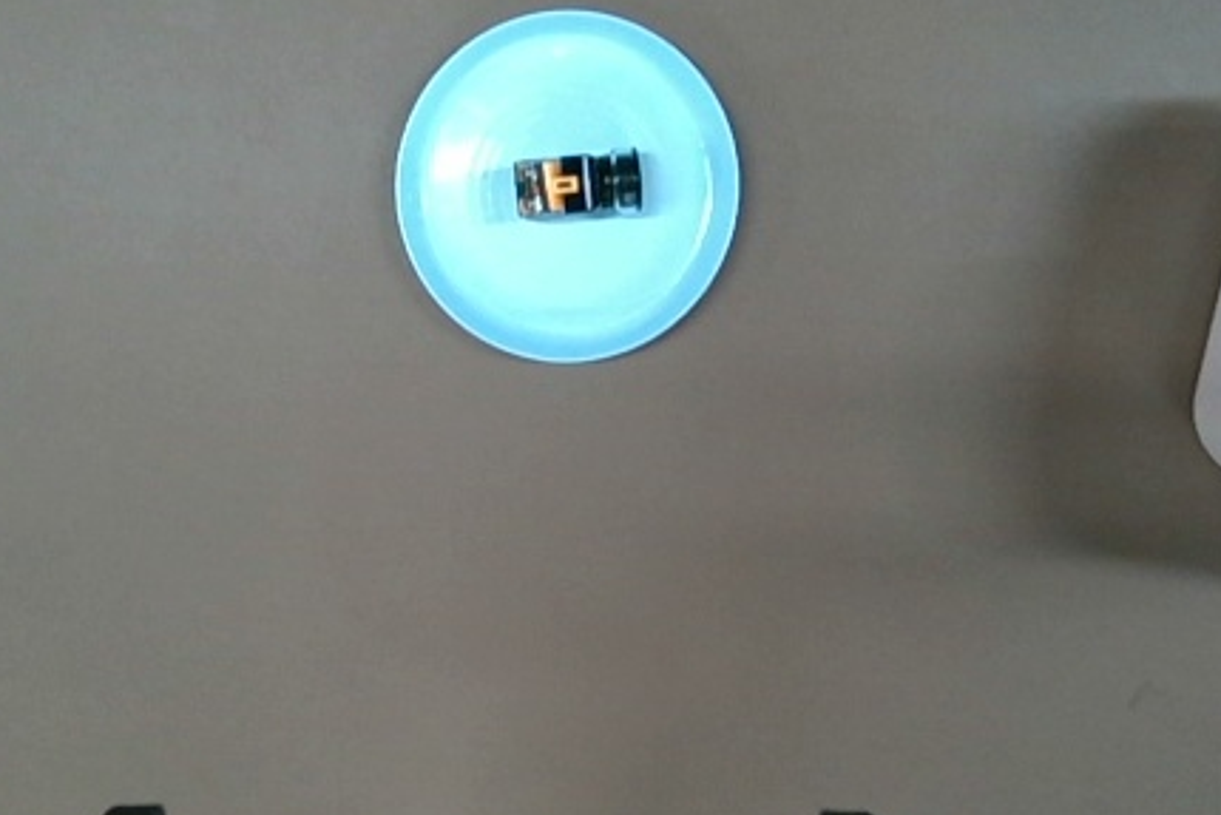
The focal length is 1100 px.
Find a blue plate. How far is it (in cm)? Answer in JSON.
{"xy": [549, 86], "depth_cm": 59.3}
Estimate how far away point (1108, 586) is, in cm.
63.9
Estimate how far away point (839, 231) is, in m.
0.61
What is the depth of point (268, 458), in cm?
64.7
